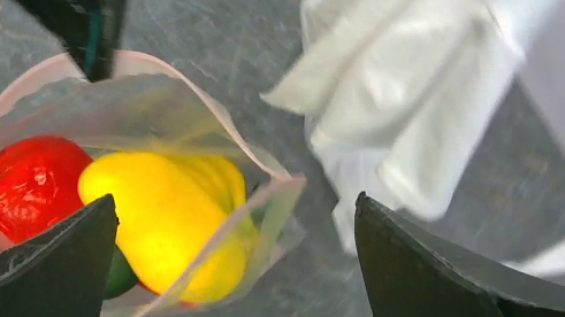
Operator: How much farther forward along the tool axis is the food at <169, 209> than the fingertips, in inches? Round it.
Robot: 2
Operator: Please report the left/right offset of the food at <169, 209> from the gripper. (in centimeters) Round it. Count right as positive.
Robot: -4
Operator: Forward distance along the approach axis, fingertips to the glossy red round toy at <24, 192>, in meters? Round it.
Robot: 0.06
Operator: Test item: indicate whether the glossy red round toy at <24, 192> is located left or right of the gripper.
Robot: left
